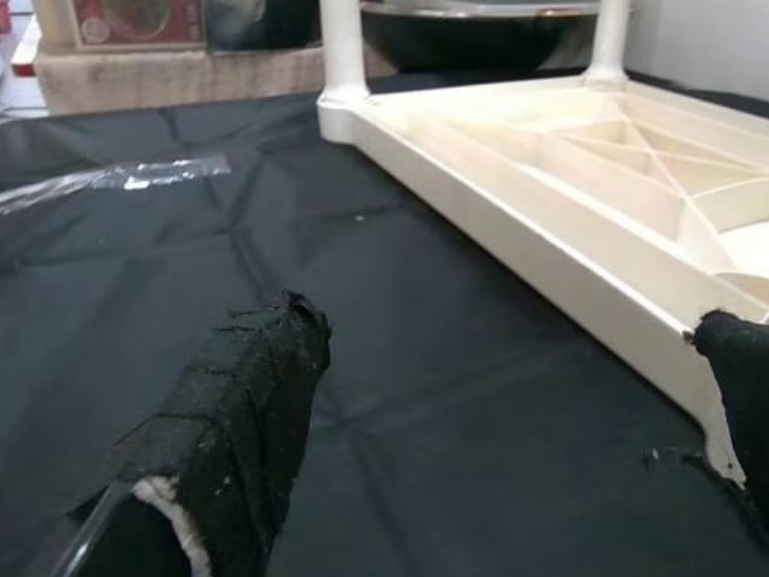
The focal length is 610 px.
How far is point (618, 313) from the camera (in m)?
0.30
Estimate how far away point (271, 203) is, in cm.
45.5
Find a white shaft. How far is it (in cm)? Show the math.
Location: (346, 88)
Opposite edges: (321, 16), (358, 15)
Apparent size = sqrt((358 - 321)^2 + (16 - 15)^2) = 37 px
Physical size: about 3.5 cm
Depth = focal length * physical size / apparent size = 610 * 3.5 / 37 = 57.7 cm
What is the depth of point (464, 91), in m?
0.66
